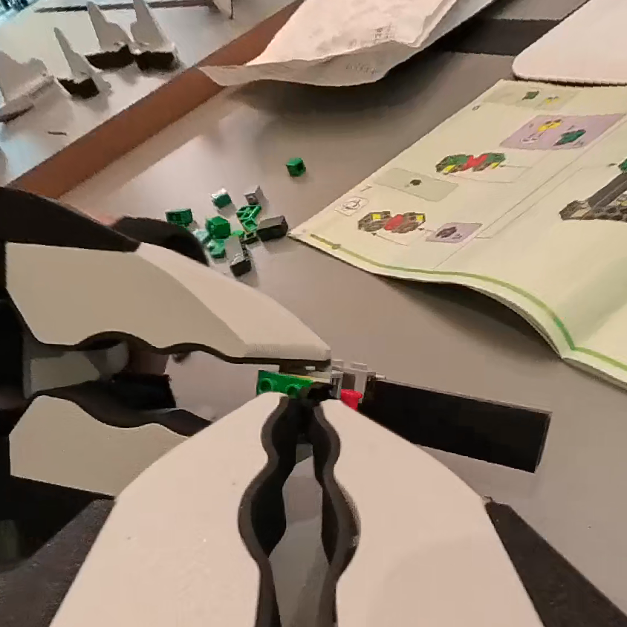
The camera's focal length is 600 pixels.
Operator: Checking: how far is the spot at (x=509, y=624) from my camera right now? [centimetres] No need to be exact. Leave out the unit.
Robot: 7
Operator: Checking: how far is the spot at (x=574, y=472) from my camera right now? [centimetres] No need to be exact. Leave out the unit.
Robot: 19
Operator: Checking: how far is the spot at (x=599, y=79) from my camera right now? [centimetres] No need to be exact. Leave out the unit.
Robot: 37
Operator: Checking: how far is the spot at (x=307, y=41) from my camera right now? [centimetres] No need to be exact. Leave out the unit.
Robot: 50
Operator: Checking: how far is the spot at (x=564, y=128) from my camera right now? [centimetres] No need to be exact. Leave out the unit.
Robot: 35
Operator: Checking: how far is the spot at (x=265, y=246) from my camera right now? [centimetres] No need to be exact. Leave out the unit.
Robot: 37
